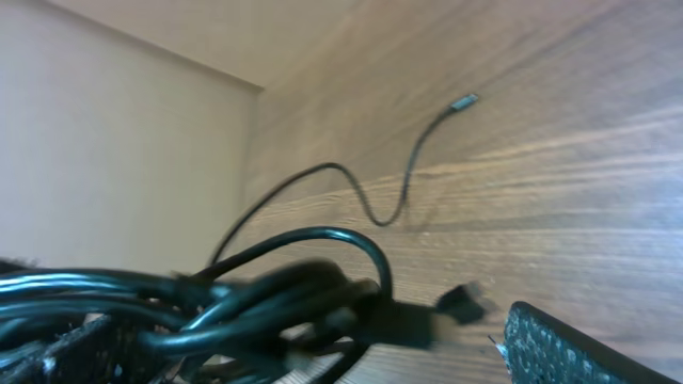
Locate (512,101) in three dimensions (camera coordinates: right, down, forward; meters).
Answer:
(0.181, -0.092, 0.359)

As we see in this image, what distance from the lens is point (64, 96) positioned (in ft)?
2.580

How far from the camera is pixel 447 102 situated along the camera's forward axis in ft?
1.419

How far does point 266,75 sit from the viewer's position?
3.100 feet

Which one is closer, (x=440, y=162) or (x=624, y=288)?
(x=624, y=288)

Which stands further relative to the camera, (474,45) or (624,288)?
(474,45)

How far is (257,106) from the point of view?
105.9 cm

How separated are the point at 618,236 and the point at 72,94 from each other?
1.020 metres

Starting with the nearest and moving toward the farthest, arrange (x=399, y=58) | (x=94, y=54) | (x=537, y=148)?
(x=537, y=148) < (x=399, y=58) < (x=94, y=54)

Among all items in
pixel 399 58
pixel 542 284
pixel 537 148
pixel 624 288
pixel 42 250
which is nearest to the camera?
pixel 624 288

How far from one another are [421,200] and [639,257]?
0.732 ft

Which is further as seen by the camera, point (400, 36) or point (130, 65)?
point (130, 65)

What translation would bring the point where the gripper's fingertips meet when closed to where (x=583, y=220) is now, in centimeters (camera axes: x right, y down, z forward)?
(20.3, -1.0, 19.0)

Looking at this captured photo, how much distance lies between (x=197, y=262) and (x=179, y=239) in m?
0.078

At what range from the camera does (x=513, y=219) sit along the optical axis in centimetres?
33.5

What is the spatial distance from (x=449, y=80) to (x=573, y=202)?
8.51 inches

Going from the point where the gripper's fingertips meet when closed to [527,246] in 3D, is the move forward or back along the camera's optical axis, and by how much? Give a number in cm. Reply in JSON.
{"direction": "forward", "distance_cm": 22.4}

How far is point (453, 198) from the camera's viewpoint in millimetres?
398

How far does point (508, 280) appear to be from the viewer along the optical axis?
32.7cm

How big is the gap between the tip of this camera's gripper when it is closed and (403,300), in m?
0.359

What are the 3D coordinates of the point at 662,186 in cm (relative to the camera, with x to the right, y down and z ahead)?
(23.4, -0.3, 24.9)

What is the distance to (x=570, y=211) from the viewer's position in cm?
29.5

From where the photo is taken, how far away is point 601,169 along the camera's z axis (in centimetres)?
28.2

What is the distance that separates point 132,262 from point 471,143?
0.806m

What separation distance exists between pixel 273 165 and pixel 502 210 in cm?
61.7

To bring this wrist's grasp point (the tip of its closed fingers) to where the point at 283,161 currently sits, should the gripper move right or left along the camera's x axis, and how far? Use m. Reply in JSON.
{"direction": "left", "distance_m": 0.130}

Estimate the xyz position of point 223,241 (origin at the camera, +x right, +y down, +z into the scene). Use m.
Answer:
(-0.316, 0.142, 0.951)
